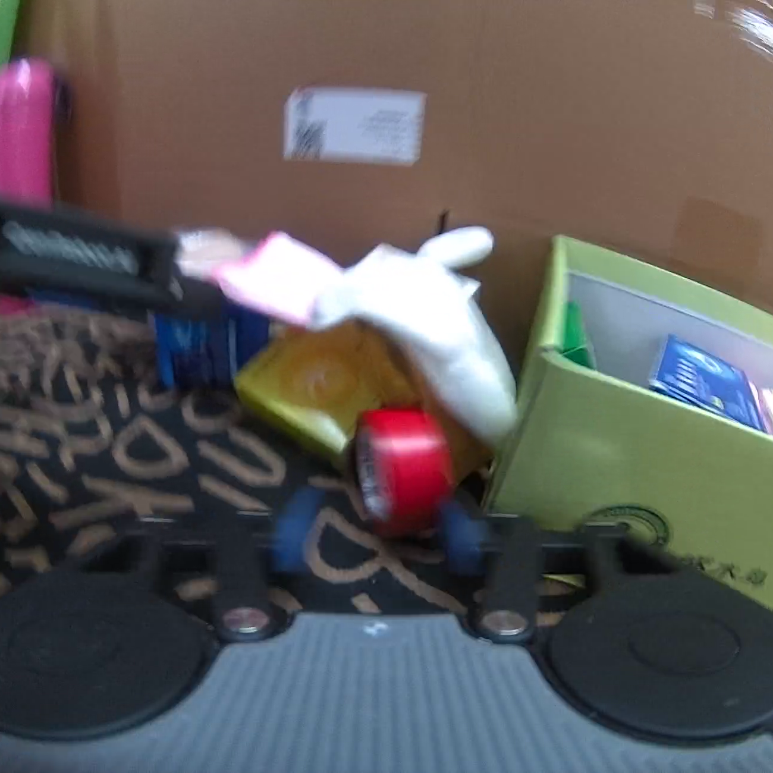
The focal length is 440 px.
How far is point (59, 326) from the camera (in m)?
0.279
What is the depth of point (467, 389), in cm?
14.3
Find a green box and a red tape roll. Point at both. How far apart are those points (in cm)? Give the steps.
Green box: pixel (704, 460), depth ~ 9.1 cm
Red tape roll: pixel (404, 460), depth ~ 14.0 cm
Offset across the image ~ 7.6 cm
Depth offset = 14.0 - 9.1 = 4.9 cm
Straight-line distance = sqrt(offset across the image**2 + depth offset**2) = sqrt(7.6**2 + 4.9**2) = 9.0 cm
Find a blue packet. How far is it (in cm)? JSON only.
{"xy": [688, 374], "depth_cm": 16.9}
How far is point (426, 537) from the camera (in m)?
0.168
